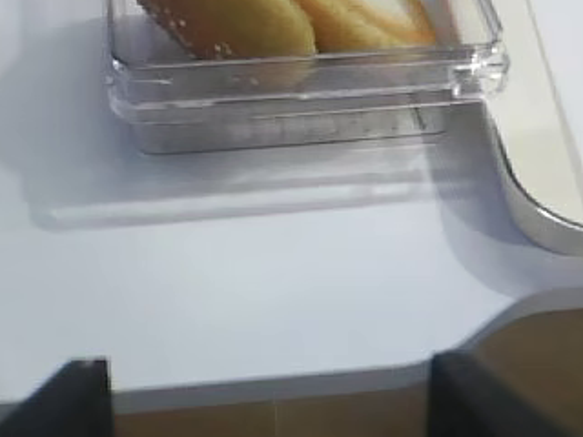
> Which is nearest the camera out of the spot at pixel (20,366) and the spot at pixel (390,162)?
the spot at pixel (20,366)
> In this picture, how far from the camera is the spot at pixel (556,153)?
roughly 35 cm
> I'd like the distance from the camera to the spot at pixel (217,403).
roughly 29 cm
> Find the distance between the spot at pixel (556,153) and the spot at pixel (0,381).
roughly 22 cm
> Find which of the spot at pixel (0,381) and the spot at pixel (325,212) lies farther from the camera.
the spot at pixel (325,212)
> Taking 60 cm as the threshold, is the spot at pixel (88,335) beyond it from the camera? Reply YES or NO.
NO
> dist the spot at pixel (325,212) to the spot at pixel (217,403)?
roughly 8 cm
